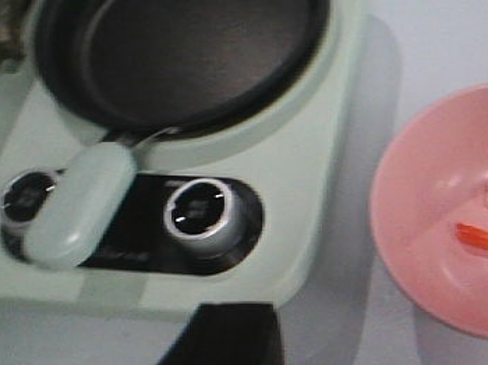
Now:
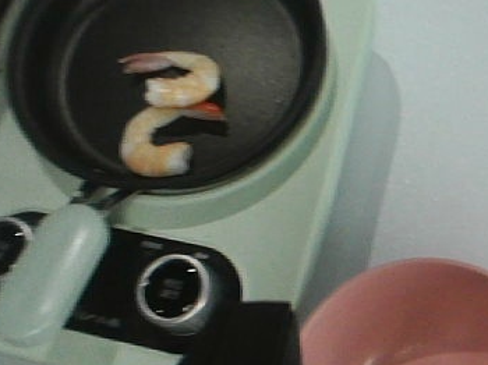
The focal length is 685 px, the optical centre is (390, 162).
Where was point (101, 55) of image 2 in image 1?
[120, 31]
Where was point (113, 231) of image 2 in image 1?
[138, 170]
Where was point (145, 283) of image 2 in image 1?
[172, 207]
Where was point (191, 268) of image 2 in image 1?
[215, 191]
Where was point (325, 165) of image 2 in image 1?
[337, 99]
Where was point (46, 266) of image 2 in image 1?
[75, 190]
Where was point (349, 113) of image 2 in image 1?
[356, 56]
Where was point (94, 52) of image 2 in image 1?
[113, 29]
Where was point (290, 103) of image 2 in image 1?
[299, 47]
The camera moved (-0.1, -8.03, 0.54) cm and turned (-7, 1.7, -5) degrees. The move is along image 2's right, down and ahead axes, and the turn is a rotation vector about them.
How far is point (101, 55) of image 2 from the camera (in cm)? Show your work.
Match in image 1: (120, 31)
Lens distortion: small
With the camera's turn undone = (120, 31) rotated by (7, -1.7, 5) degrees = (103, -86)
Shift in y = -86 - 55 = -141 px
Pixels from centre = -86 - 162 = -248 px
Depth = (focal length × move down - pixels from centre × move ahead) / shift = (685 × (-8.03) - (-248) × 0.54) / (-141) = (-5500.55 - (-133.92)) / (-141) = -5366.63 / (-141) = 38.1 cm
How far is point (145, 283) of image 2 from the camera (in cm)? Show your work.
Match in image 1: (172, 207)
Lens distortion: small
With the camera's turn undone = (172, 207) rotated by (7, -1.7, 5) degrees = (150, 103)
Shift in y = 103 - 283 = -180 px
Pixels from centre = 103 - 162 = -59 px
Depth = (focal length × move down - pixels from centre × move ahead) / shift = (685 × (-8.03) - (-59) × 0.54) / (-180) = (-5500.55 - (-31.86)) / (-180) = -5468.69 / (-180) = 30.4 cm
